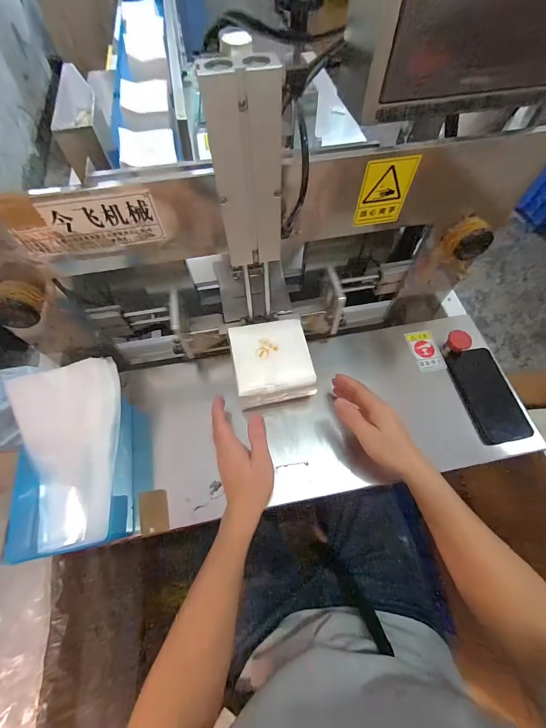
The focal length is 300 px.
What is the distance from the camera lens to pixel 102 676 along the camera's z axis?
457 millimetres

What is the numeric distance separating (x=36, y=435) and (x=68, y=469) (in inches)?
2.41

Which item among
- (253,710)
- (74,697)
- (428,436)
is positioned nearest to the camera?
(253,710)

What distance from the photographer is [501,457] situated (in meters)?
0.566

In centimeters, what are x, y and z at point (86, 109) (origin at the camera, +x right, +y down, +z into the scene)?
(-38.9, -53.2, 63.4)

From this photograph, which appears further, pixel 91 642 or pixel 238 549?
pixel 91 642

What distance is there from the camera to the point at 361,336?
2.551 feet

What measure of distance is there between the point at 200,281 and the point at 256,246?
0.873 ft

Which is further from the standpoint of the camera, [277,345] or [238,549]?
[277,345]

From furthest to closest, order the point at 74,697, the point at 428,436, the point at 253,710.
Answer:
the point at 428,436 → the point at 74,697 → the point at 253,710

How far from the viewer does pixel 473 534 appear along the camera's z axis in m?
0.350

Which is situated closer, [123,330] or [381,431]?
[381,431]

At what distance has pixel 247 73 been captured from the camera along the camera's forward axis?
216mm

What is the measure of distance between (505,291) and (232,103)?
1.765 metres

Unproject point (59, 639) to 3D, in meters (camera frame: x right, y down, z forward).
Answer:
(-0.287, 0.369, 0.408)

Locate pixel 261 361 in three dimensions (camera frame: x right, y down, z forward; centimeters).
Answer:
(-1.7, -0.4, 44.9)

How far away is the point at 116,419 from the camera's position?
0.405 m

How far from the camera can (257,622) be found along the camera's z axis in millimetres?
463

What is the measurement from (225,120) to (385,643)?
0.641 m

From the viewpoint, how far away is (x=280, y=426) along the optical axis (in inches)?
20.24

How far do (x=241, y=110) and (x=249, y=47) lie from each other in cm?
96.3

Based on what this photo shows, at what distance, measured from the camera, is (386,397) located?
2.557 feet

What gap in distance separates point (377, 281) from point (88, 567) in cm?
66.8
